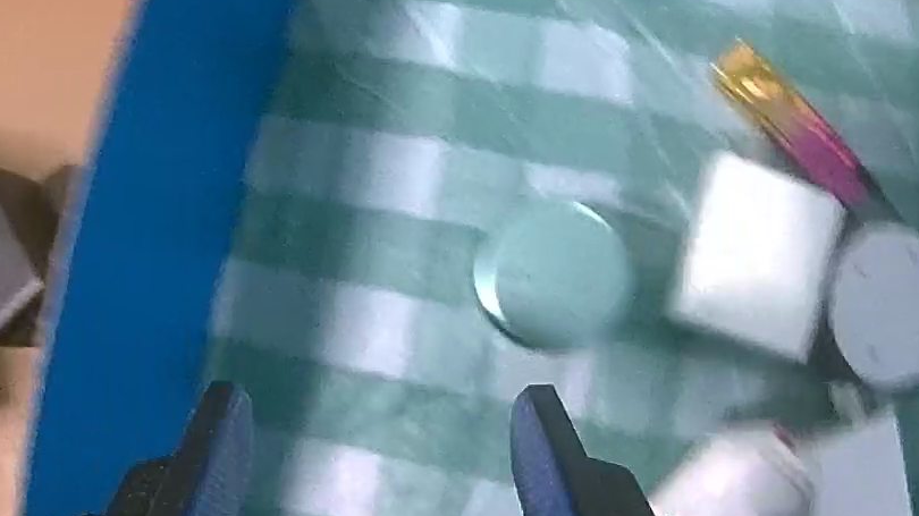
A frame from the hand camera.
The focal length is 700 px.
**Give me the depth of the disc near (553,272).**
about 18.7 cm

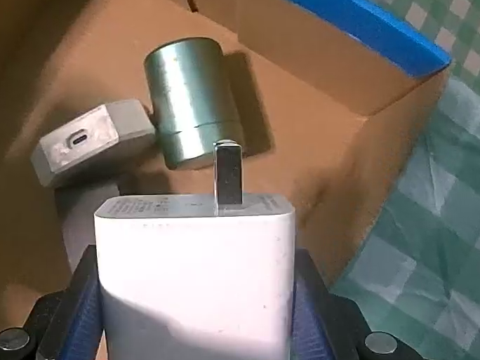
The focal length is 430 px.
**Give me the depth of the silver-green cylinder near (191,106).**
about 21.2 cm

